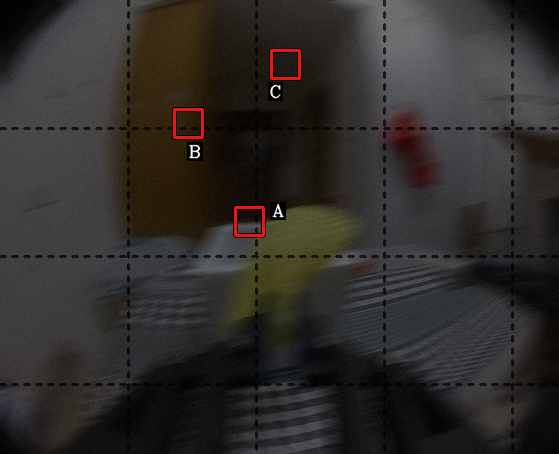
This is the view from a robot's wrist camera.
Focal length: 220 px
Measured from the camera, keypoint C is 2.29 m away.
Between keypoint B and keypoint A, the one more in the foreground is keypoint B.
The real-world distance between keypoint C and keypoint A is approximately 2.78 m.
